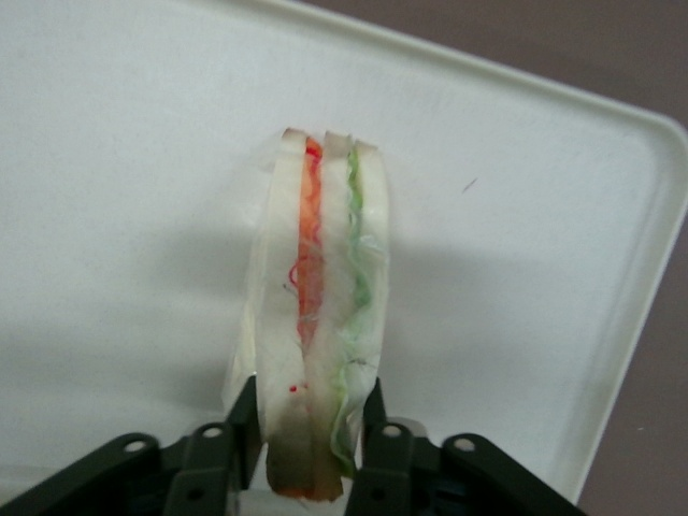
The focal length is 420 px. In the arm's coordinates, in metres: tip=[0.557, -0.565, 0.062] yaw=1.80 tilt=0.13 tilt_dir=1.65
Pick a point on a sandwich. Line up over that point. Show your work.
Sandwich: at (314, 342)
Going straight down, the gripper lands at: (316, 397)
Gap right in the picture ≈ -0.001 m
Gap up in the picture ≈ 0.031 m
Picture right, in the arm's axes = (cos(yaw), sin(yaw)) = (cos(1.80), sin(1.80)) = (-0.227, 0.974)
Picture up, in the arm's axes = (-sin(yaw), cos(yaw)) = (-0.974, -0.227)
Move = gap right × picture right + gap up × picture up = -0.001 × (-0.227, 0.974) + 0.031 × (-0.974, -0.227) = (-0.030, -0.008) m
Target = tip + move = (0.557, -0.565) + (-0.030, -0.008) = (0.527, -0.573) m
Distance to move = √((-0.030)² + (-0.008)²) = 0.031 m
Lined up before the move (within 0.02 m)? 0.031 ≥ 0.02, so no
